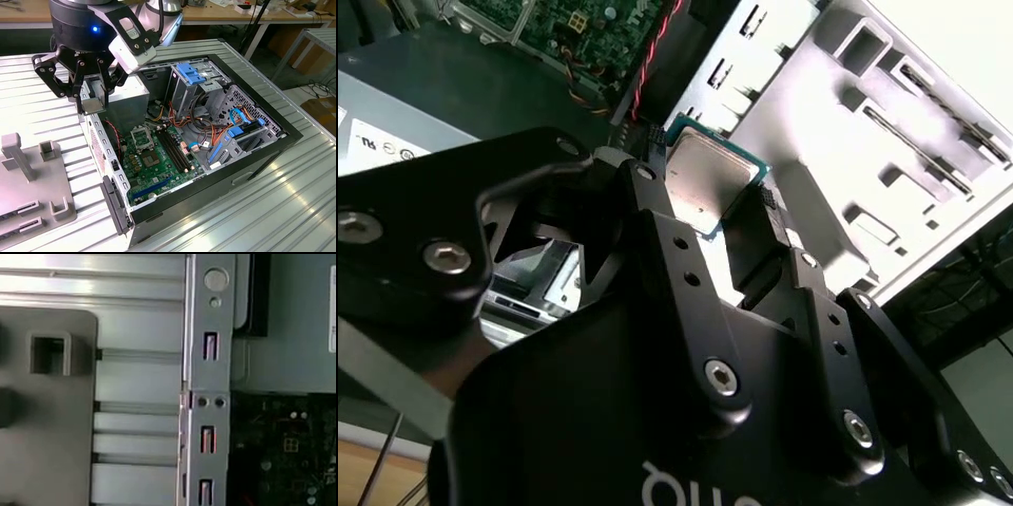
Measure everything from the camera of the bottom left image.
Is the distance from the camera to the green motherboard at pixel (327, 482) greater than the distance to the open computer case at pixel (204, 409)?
yes
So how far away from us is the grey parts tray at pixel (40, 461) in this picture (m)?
0.367 metres
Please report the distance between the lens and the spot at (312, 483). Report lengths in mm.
352 millimetres
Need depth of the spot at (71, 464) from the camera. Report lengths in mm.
367 millimetres
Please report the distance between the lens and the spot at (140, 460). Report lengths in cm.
37.0 centimetres
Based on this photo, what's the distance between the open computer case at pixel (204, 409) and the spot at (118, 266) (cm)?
20.5 centimetres
